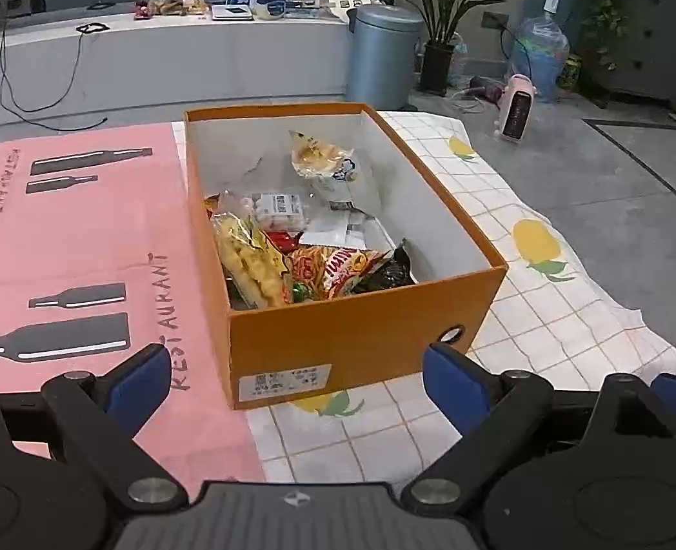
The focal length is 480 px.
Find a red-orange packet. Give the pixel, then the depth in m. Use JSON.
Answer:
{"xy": [333, 267], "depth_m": 0.423}

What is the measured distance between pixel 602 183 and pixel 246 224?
1677 millimetres

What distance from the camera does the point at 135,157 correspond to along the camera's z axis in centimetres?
58.5

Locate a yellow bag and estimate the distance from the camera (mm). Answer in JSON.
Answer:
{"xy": [253, 267], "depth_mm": 348}

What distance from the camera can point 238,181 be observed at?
0.536 m

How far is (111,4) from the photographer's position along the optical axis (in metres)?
1.452

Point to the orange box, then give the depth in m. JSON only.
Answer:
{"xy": [362, 345], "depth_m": 0.340}

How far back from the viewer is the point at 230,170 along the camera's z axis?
20.55 inches

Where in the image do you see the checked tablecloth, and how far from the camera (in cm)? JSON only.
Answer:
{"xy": [540, 322], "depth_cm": 46.7}

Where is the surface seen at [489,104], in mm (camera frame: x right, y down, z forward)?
(688, -742, 1981)

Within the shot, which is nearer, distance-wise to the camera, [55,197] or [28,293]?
[28,293]

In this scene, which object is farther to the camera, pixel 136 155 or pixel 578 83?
pixel 578 83

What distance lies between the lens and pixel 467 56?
7.152 ft

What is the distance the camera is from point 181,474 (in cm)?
30.7

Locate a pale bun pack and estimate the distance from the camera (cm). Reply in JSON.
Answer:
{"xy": [320, 157], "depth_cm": 50.4}

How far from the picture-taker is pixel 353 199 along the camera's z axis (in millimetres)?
500

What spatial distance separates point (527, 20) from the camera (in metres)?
2.048

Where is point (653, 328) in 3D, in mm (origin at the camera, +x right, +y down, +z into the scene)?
(843, 157, 1080)

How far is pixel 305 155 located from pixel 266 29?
4.138ft

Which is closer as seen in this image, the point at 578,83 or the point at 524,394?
the point at 524,394

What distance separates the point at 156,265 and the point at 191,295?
0.184ft

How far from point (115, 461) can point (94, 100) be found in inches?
67.72

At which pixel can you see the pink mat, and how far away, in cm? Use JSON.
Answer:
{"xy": [49, 244], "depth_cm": 44.5}
